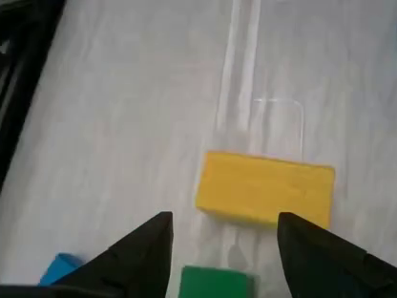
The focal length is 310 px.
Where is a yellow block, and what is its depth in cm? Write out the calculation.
Position in the image: (263, 187)
Edge pixels: (199, 182), (332, 201)
Apparent size = √((332 − 199)² + (201 − 182)²) = 134 px
Actual size ≈ 5.9 cm
Depth = focal length × actual size / apparent size = 310 × 5.9 / 134 = 13.6 cm
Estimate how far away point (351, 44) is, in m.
0.18
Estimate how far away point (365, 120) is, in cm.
16.4
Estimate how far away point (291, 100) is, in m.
0.18
